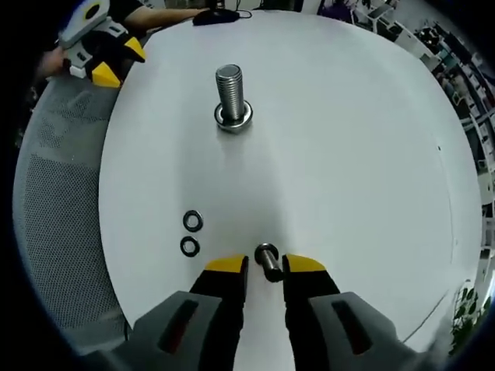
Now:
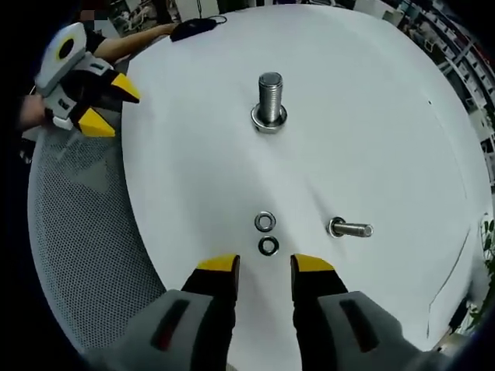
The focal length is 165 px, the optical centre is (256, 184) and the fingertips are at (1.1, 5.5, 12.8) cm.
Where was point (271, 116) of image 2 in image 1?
[230, 113]
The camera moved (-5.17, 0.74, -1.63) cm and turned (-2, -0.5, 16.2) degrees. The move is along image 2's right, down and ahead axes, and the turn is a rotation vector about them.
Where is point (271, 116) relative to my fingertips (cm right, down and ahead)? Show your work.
In image 1: (230, 113)
Lens distortion: small
With the camera's turn undone = (230, 113) rotated by (2, 0.5, -16.2) degrees = (211, 116)
Shift in x = 211 - 271 = -60 px
Pixels from centre = 211 - 256 = -45 px
Depth = (focal length * move right - pixels from centre * move ahead) / shift = (165 * (-5.17) - (-45) * (-1.63)) / (-60) = (-853.05 - 73.35) / (-60) = -926.4 / (-60) = 15.4 cm
Right of the camera: about 1.4 cm
Down from the camera: about -6.8 cm
Offset = (right, down, depth) - fingertips = (1.4, -6.8, 15.4) - (1.1, 5.5, 12.8) = (0.3, -12.3, 2.6) cm
If I closed now, would that point be between the fingertips? no
